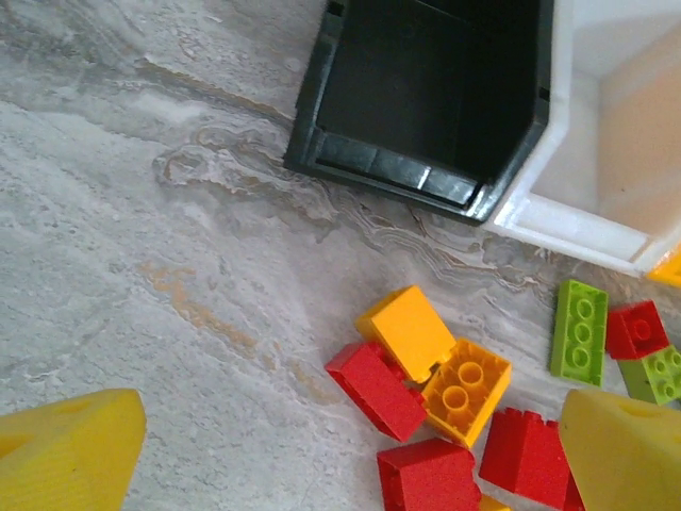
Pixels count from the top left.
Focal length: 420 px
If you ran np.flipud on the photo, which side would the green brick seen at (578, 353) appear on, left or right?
right
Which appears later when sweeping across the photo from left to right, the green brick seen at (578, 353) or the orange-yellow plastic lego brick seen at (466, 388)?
the green brick
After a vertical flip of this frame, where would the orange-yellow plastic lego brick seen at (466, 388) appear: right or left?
right
